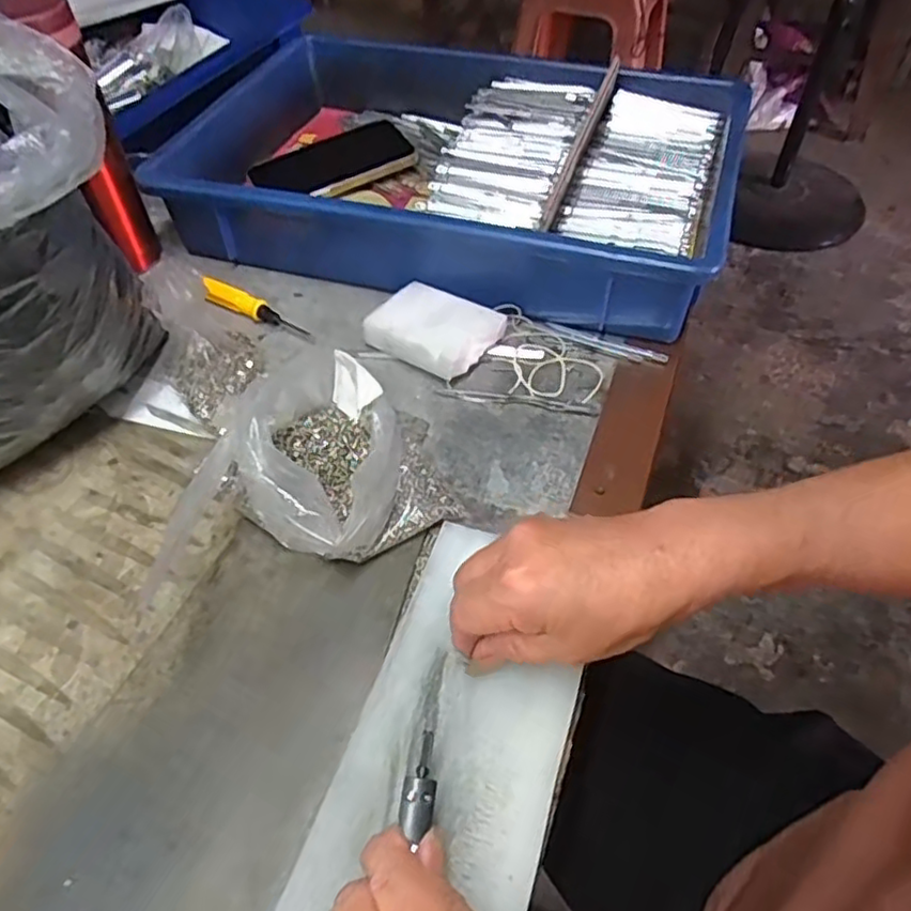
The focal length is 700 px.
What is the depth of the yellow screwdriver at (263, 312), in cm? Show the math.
Opposite edges: (204, 286), (310, 333)
True span across the view ~ 8.7 cm
Apparent span = sqrt((310 - 204)**2 + (333 - 286)**2) = 116 px
Depth = focal length * true span / apparent span = 700 * 8.7 / 116 = 52.5 cm
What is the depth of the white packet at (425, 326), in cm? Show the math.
Opposite edges: (380, 305), (485, 353)
True span across the view ~ 8.2 cm
Apparent span = sqrt((485 - 380)**2 + (353 - 305)**2) = 115 px
Depth = focal length * true span / apparent span = 700 * 8.2 / 115 = 49.9 cm
